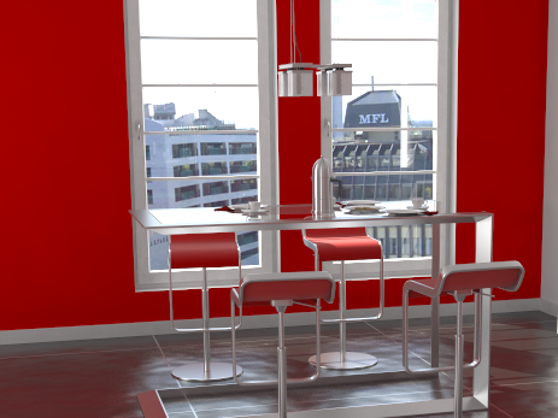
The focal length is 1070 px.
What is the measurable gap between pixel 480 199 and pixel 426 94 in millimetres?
847

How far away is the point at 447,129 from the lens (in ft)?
25.4

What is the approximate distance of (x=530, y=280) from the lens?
7.85m

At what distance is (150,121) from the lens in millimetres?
7250

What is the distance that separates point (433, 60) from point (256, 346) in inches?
95.9

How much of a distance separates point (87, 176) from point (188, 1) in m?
1.34

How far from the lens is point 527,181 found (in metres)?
7.77

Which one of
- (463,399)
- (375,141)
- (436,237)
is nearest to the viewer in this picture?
(463,399)

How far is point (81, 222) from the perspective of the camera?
279 inches

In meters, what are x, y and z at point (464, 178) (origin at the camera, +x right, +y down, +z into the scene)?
(1.33, -0.22, 7.65)

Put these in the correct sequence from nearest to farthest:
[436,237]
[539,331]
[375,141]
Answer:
1. [436,237]
2. [539,331]
3. [375,141]

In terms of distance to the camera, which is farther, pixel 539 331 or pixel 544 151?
pixel 544 151

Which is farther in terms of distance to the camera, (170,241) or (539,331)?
(539,331)

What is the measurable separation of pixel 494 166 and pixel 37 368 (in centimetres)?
350

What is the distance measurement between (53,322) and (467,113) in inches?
126

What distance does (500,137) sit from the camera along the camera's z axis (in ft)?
25.2

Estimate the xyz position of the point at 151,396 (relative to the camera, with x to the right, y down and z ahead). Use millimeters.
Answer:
(-667, 982, 5559)

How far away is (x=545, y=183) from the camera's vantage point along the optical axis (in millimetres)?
7774

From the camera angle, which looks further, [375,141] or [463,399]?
[375,141]

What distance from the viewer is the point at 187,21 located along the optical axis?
7.25 metres

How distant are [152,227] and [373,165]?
10.0ft

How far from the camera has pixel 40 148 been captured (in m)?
6.99

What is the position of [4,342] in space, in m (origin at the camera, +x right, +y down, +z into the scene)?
(-1.79, 0.88, 7.03)
